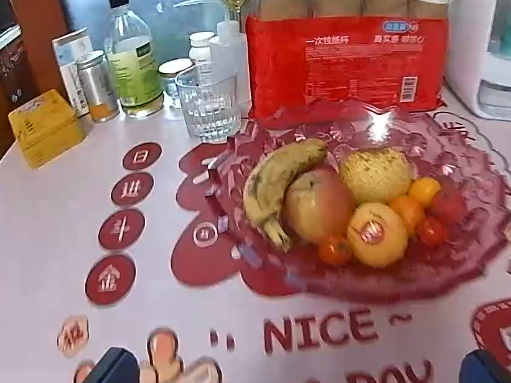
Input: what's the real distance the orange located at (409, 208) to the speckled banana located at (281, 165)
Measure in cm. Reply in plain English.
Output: The distance from the orange located at (409, 208) to the speckled banana located at (281, 165) is 12.5 cm.
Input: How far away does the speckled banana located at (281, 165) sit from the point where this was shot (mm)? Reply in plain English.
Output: The speckled banana located at (281, 165) has a depth from the camera of 352 mm.
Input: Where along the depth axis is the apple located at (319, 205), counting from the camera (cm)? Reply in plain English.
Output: From the lens, the apple located at (319, 205) is about 32.6 cm away.
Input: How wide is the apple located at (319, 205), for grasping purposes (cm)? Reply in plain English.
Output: The apple located at (319, 205) is roughly 6.4 cm across.
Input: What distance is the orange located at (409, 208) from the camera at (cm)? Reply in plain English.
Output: The distance between the lens and the orange located at (409, 208) is 34.5 cm.
